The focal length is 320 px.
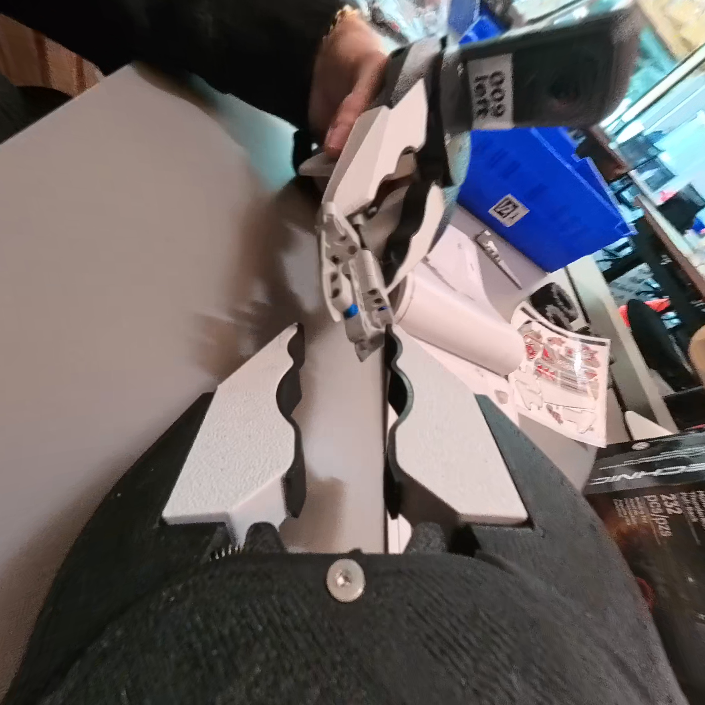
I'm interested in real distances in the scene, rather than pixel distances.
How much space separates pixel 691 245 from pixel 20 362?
537.9cm

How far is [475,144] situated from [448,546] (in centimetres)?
41.9

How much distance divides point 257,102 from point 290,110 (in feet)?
0.09

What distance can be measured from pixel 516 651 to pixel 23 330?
6.76 inches

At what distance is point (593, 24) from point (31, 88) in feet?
1.06

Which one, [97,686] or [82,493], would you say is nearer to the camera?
[97,686]

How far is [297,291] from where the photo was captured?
0.20 meters

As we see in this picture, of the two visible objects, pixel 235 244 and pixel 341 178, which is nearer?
pixel 341 178

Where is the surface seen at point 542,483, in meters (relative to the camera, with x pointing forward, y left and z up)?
(0.069, -0.040, -0.028)

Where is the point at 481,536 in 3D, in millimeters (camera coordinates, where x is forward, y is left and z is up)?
(60, -24, -34)

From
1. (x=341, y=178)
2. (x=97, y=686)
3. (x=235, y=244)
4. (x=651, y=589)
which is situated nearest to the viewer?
(x=97, y=686)

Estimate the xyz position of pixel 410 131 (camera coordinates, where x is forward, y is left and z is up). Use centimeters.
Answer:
(16.3, -2.9, 11.1)

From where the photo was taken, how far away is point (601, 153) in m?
2.84

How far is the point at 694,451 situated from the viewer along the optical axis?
25.2cm

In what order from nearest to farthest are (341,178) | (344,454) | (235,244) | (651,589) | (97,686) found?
(97,686) < (341,178) < (344,454) < (235,244) < (651,589)

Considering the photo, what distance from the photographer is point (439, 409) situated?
8.8cm

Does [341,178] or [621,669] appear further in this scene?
[341,178]

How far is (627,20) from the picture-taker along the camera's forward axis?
0.484 ft

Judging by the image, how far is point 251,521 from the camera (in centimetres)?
6.5

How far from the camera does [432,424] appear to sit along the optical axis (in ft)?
0.27

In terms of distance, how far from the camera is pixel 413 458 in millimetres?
74

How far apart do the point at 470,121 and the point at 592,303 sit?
470 millimetres

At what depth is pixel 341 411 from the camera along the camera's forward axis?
18.1 centimetres
